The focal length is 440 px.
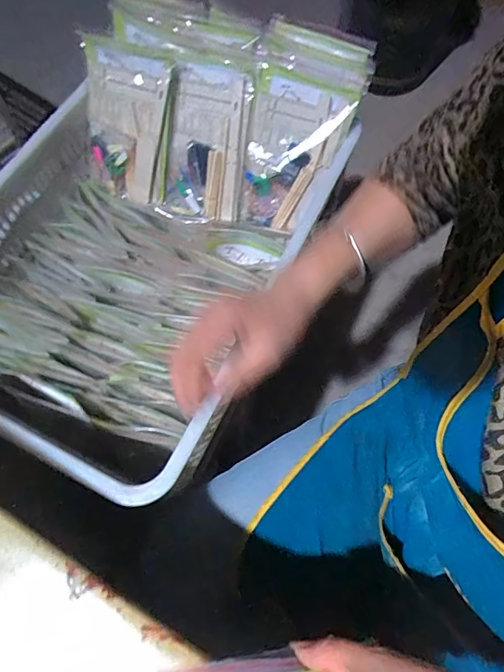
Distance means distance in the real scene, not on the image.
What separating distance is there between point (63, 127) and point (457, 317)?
637mm

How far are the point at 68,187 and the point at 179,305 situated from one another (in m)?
0.273

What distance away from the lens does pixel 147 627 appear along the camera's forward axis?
30.6 cm

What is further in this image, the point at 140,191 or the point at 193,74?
the point at 140,191

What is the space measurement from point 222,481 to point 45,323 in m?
0.334

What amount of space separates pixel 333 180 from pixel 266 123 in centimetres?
12.6

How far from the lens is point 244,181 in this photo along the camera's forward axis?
2.185 ft

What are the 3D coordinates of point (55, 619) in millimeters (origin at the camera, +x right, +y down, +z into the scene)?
(-139, 200, 309)

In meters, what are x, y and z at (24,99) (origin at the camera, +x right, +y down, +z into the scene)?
(-0.763, -0.795, 1.465)

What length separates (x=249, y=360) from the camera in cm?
34.5

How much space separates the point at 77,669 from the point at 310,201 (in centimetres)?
59.5

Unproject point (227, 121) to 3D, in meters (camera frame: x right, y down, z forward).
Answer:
(-0.035, -0.310, 0.631)

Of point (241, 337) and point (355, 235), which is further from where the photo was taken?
point (355, 235)

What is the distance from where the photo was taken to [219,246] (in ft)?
2.220

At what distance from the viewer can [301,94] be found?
1.963 ft

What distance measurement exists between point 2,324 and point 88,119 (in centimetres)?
33.5

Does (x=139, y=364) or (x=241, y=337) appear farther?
(x=139, y=364)

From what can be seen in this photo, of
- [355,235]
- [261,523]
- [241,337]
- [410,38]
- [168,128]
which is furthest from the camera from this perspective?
[168,128]

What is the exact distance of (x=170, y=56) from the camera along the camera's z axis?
607 mm

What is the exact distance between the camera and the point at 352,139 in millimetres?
618

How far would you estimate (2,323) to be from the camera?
618 mm

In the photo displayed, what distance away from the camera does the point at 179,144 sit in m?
0.653

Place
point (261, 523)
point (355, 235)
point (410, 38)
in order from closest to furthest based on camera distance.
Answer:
1. point (355, 235)
2. point (261, 523)
3. point (410, 38)
